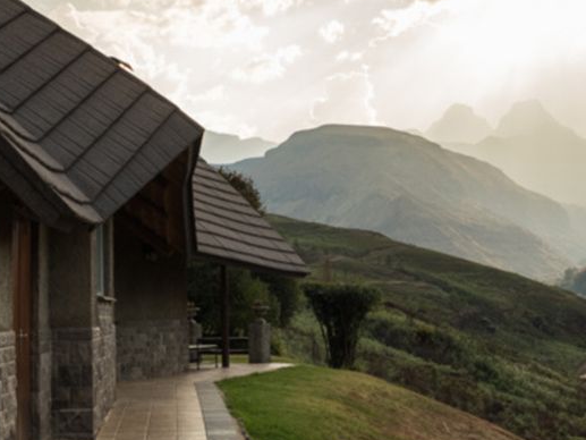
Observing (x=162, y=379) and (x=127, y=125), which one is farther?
(x=162, y=379)

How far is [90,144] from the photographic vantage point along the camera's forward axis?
1065cm

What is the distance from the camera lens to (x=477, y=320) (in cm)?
5319

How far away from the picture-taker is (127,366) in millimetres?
17792

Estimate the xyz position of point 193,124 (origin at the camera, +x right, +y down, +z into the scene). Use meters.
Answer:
(-1.53, -1.46, 13.08)

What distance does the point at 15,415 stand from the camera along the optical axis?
8639 millimetres

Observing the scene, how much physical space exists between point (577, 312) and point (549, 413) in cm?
3993

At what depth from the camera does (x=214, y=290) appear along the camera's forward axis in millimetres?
25928

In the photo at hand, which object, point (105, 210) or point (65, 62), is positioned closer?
point (105, 210)

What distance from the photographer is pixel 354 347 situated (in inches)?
889

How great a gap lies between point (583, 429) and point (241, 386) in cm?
1142

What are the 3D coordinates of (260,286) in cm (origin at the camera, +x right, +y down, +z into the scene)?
(-103, 209, 2661)

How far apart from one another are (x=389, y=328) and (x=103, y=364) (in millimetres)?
25455

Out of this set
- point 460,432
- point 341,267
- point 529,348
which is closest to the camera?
point 460,432

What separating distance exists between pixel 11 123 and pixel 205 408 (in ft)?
19.0

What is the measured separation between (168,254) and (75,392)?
8130mm

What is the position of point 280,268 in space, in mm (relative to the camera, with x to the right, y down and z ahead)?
(-301, 1175, 20552)

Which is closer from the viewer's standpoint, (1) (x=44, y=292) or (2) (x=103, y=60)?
(1) (x=44, y=292)

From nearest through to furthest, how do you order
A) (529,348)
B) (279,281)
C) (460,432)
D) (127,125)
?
(127,125) < (460,432) < (279,281) < (529,348)

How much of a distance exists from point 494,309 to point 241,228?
1637 inches

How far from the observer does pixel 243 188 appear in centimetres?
3317

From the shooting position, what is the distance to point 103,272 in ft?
44.9

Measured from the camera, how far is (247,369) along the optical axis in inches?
782
